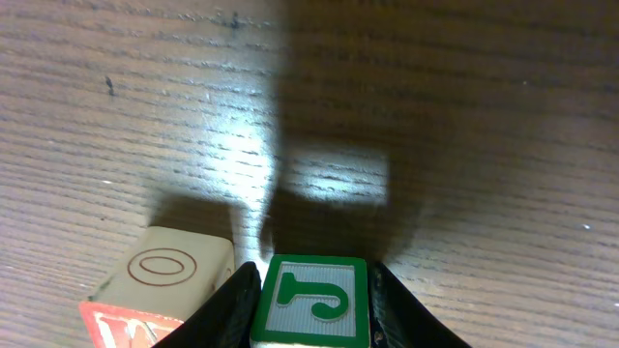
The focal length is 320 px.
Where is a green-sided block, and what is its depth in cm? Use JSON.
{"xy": [312, 305], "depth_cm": 7.9}
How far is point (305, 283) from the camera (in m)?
0.085
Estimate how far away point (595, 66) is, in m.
0.063
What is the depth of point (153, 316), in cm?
7.5
